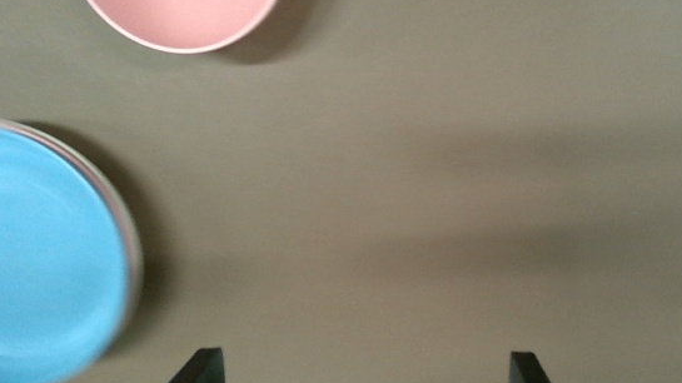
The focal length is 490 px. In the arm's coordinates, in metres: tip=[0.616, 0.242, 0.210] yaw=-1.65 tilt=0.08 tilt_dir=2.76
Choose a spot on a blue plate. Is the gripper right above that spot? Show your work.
Blue plate: at (68, 235)
Going straight down, the gripper lands at: (393, 209)
Offset right in the picture ≈ -0.253 m
Offset up in the picture ≈ -0.016 m
Picture right, in the arm's axes = (cos(yaw), sin(yaw)) = (cos(-1.65), sin(-1.65)) = (-0.079, -0.997)
Picture up, in the arm's axes = (-sin(yaw), cos(yaw)) = (0.997, -0.079)
Move = offset right · picture right + offset up · picture up = -0.253 · (-0.079, -0.997) + (-0.016) · (0.997, -0.079) = (0.004, 0.254) m
Target = tip + move = (0.616, 0.242) + (0.004, 0.254) = (0.620, 0.496) m
Distance to move = √(0.004² + 0.254²) = 0.254 m
Lined up (within 0.02 m)? 0.254 ≥ 0.02, so no
